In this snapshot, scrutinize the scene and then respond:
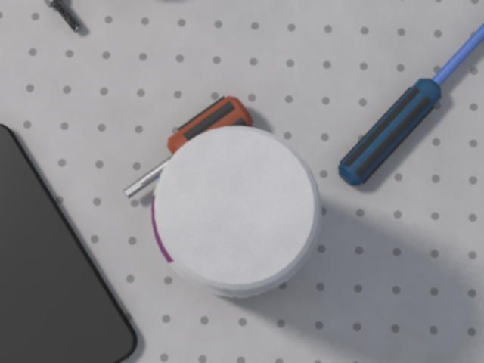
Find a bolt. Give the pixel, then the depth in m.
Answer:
(65, 13), 0.499 m

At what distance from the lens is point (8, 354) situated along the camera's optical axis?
1.556ft

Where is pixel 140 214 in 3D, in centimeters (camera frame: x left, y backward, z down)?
(5.5, -49.3, 1.8)

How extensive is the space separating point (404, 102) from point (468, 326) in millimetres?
124

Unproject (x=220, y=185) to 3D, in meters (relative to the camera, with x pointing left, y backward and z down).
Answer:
(0.008, -0.356, 0.002)

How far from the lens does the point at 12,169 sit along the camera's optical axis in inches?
19.18

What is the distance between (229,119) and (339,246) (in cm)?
9.1

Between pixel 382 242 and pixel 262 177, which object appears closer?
pixel 262 177

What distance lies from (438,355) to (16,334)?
222mm

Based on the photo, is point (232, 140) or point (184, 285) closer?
point (232, 140)

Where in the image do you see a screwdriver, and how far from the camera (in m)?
(400, 119), 0.483 m

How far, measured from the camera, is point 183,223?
0.354 m

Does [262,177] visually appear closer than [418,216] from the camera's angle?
Yes

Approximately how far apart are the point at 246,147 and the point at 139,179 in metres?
0.136

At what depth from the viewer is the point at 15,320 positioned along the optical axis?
1.564ft

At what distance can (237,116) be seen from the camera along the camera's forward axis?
47.6 cm

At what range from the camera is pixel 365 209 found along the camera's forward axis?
0.494 m

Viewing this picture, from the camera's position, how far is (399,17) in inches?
19.99

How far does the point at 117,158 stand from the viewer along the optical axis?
0.496 meters
